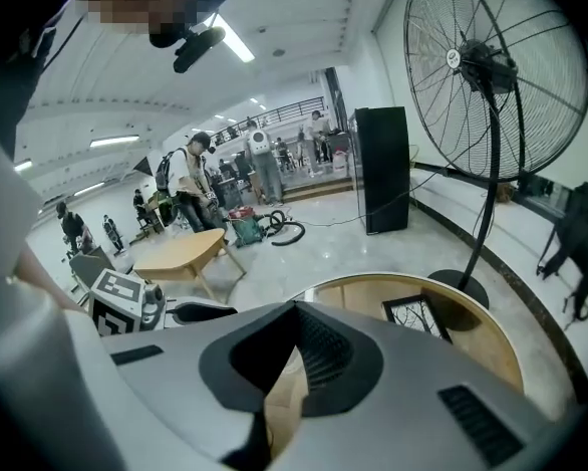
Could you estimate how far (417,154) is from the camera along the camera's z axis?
145.3cm

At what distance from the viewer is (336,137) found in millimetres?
3086

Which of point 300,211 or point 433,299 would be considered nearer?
point 433,299

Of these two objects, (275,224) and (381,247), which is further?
(275,224)

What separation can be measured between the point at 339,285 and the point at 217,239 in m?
0.868

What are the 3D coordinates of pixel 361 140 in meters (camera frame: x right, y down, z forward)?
(0.508, -0.716, 0.967)

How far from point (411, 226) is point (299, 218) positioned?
140.9 cm

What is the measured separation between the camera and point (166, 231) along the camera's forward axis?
4.064 m

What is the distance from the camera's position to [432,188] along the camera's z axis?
1.161 meters

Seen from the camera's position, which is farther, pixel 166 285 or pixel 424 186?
pixel 166 285

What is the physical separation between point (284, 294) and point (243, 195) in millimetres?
3563

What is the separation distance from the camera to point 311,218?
2049 mm

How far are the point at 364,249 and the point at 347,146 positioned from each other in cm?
292.5

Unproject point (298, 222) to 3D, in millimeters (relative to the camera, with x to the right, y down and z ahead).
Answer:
(61, -176, 2034)

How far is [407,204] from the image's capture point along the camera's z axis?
1.131 metres

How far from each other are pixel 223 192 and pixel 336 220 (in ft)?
10.014

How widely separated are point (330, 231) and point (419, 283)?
4.274 ft

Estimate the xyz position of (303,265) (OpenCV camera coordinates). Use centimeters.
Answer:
(7.9, 25.1, 125.5)

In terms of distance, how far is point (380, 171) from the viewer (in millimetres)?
1051

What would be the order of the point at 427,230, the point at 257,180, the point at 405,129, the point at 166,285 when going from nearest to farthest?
the point at 405,129
the point at 427,230
the point at 166,285
the point at 257,180

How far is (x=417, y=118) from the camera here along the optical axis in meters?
1.190

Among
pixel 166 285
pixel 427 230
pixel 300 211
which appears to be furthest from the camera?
pixel 300 211

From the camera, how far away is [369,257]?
1113 millimetres
